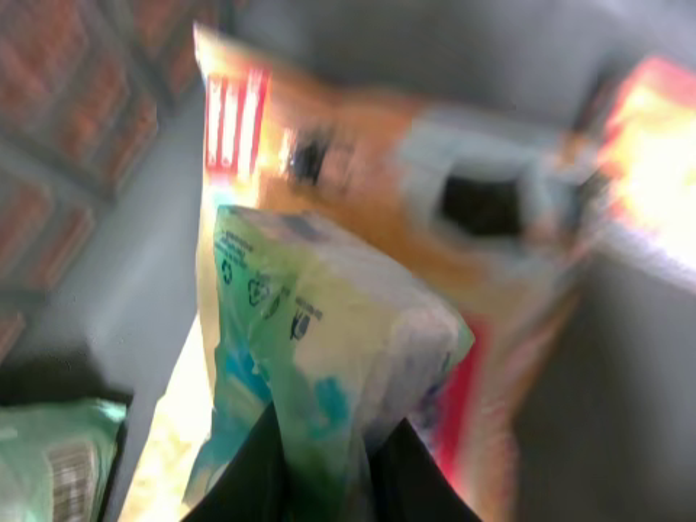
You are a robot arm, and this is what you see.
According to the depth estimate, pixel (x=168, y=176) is 15.2 cm from the camera.
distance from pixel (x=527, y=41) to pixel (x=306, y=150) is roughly 11.6 cm
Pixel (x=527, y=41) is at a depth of 18.5 cm.
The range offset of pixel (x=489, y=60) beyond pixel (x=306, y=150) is 5.8 cm.
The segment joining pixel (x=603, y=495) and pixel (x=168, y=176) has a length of 18.9 cm.
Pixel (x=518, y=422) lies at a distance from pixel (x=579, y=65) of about 13.7 cm.
